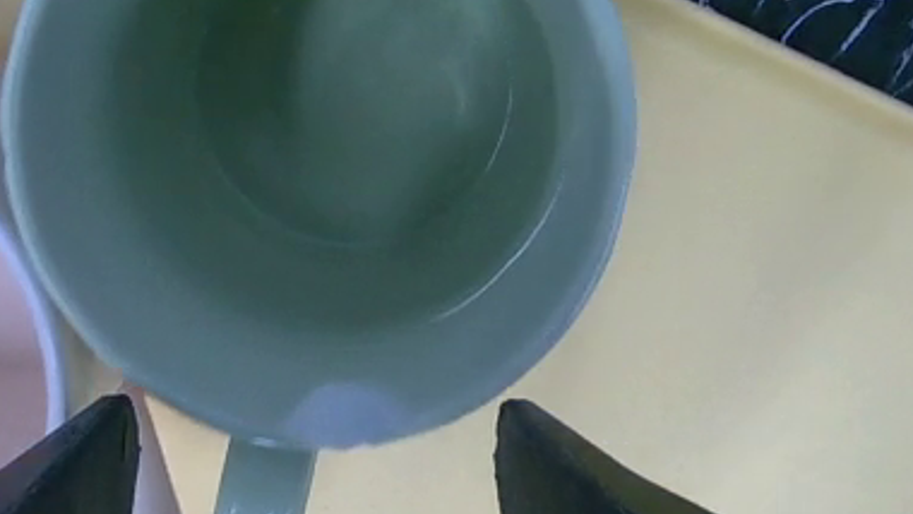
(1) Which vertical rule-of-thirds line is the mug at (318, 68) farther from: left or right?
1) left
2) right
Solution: 2
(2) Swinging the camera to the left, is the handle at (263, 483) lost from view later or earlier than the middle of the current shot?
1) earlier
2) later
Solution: 2
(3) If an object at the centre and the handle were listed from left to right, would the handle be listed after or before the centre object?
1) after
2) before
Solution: 2
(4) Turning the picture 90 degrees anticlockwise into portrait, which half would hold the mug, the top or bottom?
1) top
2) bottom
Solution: 2
